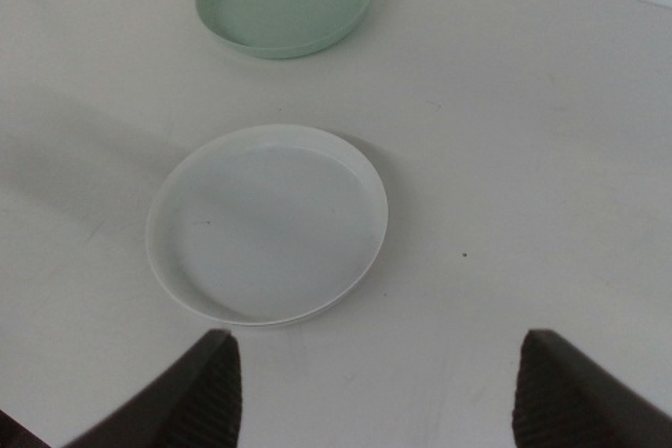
Width-wise, the white bowl at column 269, row 222 comes in at 7.3 inches.
Out of the green bowl at column 287, row 2 and the white bowl at column 269, row 222, the one further from the camera is the green bowl.
The distance separating the green bowl at column 287, row 2 and the white bowl at column 269, row 222 is roughly 10.7 inches.
